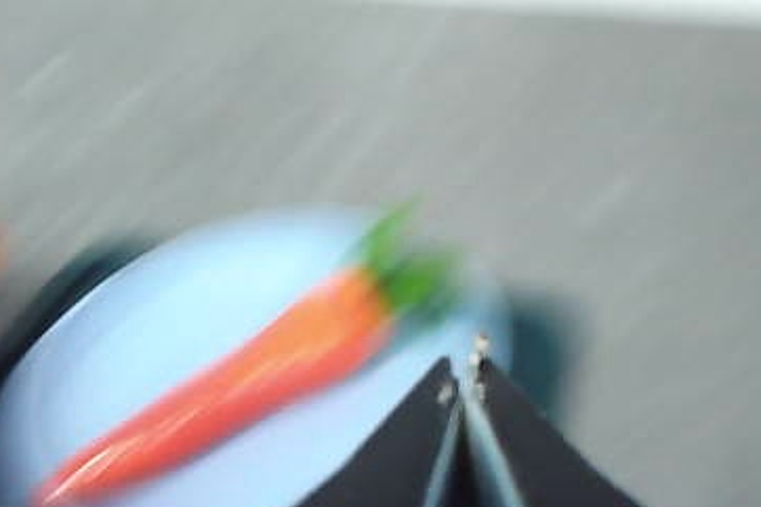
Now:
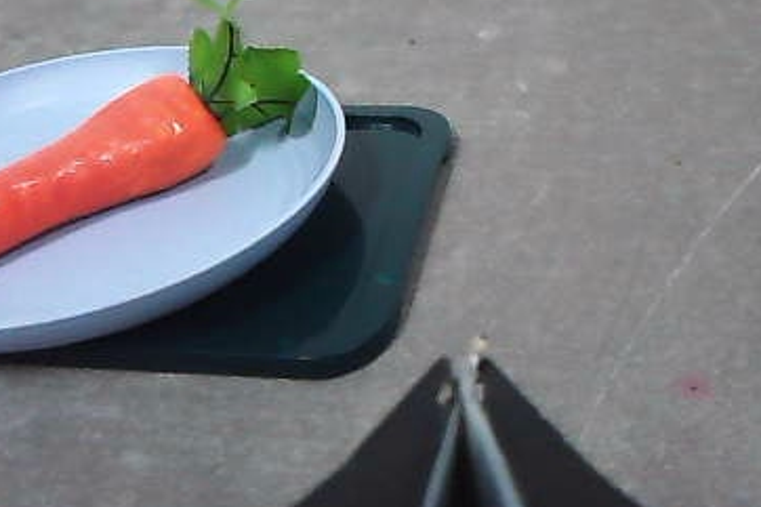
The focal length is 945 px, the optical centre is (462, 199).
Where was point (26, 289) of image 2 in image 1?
[226, 484]
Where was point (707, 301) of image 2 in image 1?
out of view
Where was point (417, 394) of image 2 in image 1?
on the gripper
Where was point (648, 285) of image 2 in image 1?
out of view
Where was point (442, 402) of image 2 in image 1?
on the gripper
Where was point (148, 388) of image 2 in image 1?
out of view
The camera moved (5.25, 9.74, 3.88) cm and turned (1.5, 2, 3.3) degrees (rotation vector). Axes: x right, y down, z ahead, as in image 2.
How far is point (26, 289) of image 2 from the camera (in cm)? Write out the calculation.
Same point in image 1: (226, 484)
Lens distortion: small
Corrected for the turn = (226, 484) rotated by (-1.5, -2, -3.3) degrees = (206, 528)
Parallax in y = 528 - 289 = 239 px
Pixels from centre = 528 - 199 = 329 px
Depth = (focal length · move down - pixels from centre · move ahead) / parallax = (945 · 9.74 - 329 · 3.88) / 239 = (9204.3 - 1276.52) / 239 = 7927.78 / 239 = 33.2 cm
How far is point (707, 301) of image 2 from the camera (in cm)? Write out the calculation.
Same point in image 1: out of view, so can't triangulate
Depth ≈ 31.9 cm
